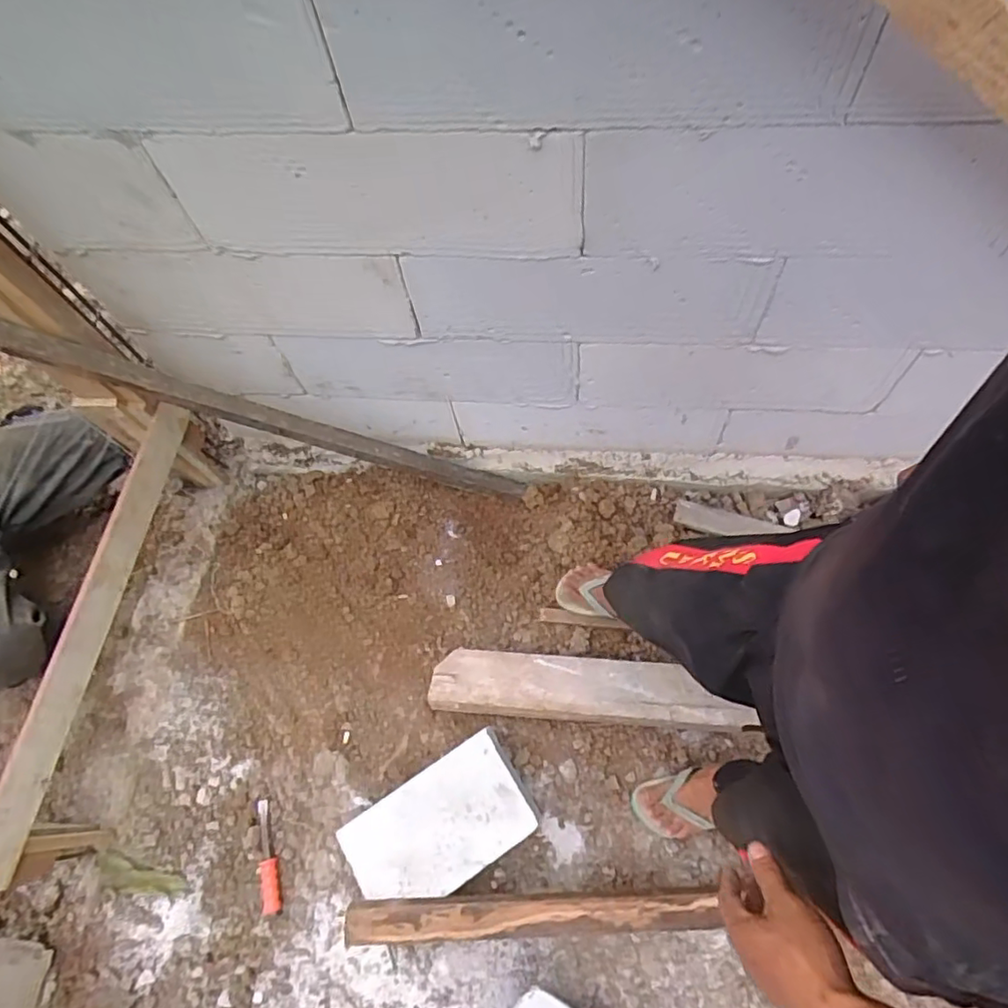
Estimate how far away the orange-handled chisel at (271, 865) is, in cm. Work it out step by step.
Edges: (261, 798), (272, 916)
Actual size ≈ 23.0 cm
Apparent size = √((272 - 261)² + (916 - 798)²) = 119 px
Focal length ≈ 600 px
Depth = focal length × actual size / apparent size = 600 × 23.0 / 119 = 116.0 cm
